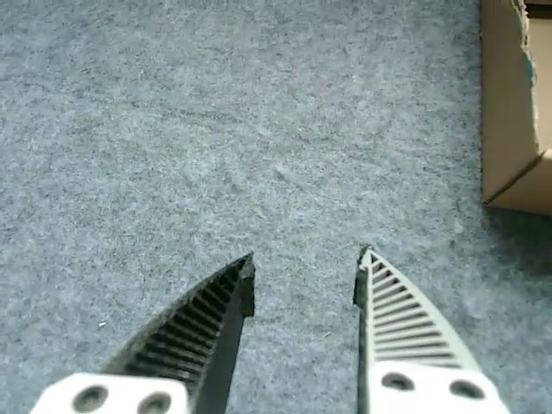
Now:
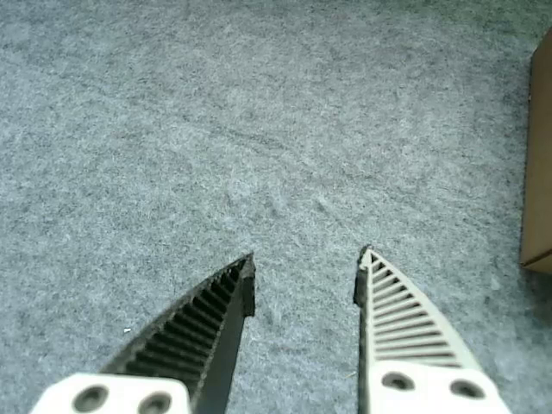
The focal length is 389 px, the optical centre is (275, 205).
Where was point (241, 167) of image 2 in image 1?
[196, 147]
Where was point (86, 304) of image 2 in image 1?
[59, 305]
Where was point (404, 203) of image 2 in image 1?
[363, 160]
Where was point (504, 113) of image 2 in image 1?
[455, 55]
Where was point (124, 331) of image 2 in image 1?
[99, 325]
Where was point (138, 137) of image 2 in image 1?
[88, 130]
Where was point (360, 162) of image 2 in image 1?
[316, 125]
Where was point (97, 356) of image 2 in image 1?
[76, 354]
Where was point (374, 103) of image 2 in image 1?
[324, 62]
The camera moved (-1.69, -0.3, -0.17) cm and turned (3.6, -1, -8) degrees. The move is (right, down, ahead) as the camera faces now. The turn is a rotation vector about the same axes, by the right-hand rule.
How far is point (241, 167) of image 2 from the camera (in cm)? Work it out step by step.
Match in image 1: (196, 147)
Lens distortion: small
Corrected for the turn = (196, 147) rotated by (-3.6, 1, 8) degrees = (211, 162)
Shift in x = 211 - 241 = -30 px
Pixels from centre = 211 - 275 = -64 px
Depth = (focal length * move right - pixels from centre * move ahead) / shift = (389 * (-1.69) - (-64) * (-0.17)) / (-30) = (-657.41 - 10.88) / (-30) = -668.29 / (-30) = 22.3 cm
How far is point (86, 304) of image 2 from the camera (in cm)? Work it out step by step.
Match in image 1: (59, 305)
Lens distortion: small
Corrected for the turn = (59, 305) rotated by (-3.6, 1, 8) degrees = (51, 299)
Shift in x = 51 - 86 = -35 px
Pixels from centre = 51 - 275 = -224 px
Depth = (focal length * move right - pixels from centre * move ahead) / shift = (389 * (-1.69) - (-224) * (-0.17)) / (-35) = (-657.41 - 38.08) / (-35) = -695.49 / (-35) = 19.9 cm
